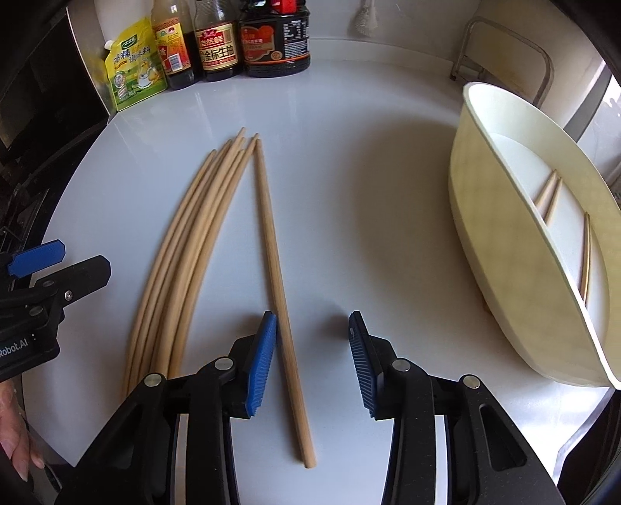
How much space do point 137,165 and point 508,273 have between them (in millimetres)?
322

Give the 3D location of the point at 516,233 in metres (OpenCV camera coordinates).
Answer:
(0.092, -0.014, 0.077)

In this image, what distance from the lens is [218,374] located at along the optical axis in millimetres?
71

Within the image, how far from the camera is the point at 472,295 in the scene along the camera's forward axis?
5.21 inches

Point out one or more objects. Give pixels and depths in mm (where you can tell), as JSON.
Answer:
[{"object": "cream oval tray", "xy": [501, 249], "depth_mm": 92}, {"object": "metal rack", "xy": [549, 70]}]

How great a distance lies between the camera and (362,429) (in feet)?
0.34

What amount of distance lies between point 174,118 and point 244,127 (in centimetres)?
13.6

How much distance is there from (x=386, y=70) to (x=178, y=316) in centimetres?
43.7

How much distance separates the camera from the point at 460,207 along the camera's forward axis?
0.13 metres

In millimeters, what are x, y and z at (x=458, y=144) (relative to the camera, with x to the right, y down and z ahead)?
(101, -83, 127)

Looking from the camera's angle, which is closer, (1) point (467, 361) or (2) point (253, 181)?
(1) point (467, 361)

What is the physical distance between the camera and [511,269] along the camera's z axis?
0.284 ft

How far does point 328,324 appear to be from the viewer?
0.418 feet

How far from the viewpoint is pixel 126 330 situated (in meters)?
0.12

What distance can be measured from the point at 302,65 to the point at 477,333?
37.8 centimetres

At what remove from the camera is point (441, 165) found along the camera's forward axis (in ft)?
0.60

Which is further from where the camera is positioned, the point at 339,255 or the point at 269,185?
the point at 269,185

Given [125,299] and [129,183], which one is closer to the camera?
[125,299]
